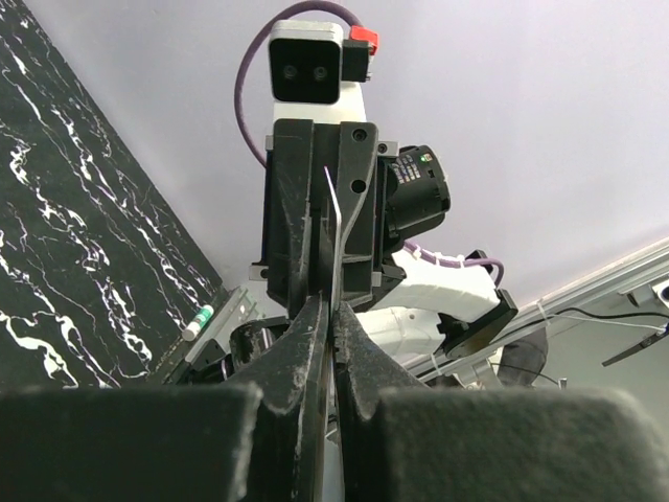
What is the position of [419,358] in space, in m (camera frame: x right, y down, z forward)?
(0.152, 0.192, 0.806)

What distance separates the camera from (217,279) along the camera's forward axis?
773 mm

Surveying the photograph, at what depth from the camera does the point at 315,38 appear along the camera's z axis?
0.824 feet

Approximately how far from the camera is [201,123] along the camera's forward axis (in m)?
0.738

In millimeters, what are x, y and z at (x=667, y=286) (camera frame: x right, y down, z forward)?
(543, 57, 726)

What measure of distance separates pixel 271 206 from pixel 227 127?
521 millimetres

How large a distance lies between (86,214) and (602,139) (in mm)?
746

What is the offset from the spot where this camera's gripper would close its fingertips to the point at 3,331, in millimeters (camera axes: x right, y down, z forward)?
(-283, 50, 235)

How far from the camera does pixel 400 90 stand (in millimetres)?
697

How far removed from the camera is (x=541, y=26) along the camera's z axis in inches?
25.61

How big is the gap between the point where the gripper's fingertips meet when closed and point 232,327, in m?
0.610

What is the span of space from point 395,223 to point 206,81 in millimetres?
508

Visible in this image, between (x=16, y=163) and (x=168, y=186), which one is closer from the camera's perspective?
(x=16, y=163)

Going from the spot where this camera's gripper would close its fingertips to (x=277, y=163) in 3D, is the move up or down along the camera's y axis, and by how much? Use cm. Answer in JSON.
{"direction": "up", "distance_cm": 6.7}

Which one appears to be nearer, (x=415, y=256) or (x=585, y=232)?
(x=415, y=256)

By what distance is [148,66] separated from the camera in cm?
71.5

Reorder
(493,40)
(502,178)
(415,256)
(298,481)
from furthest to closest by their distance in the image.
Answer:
(502,178)
(493,40)
(415,256)
(298,481)

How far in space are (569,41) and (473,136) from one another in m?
0.185

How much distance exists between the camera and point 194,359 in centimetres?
60.5

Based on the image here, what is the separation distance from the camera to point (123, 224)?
61.5 cm

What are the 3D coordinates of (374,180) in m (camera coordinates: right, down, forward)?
(0.023, -0.040, 0.259)

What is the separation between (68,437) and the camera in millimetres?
32

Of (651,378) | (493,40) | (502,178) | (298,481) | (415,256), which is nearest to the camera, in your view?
(298,481)

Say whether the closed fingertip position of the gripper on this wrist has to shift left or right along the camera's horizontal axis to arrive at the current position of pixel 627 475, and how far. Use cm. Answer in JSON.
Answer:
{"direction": "right", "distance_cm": 2.2}

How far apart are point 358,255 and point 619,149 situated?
636 mm

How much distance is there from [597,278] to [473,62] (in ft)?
1.337

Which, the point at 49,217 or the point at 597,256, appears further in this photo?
the point at 597,256
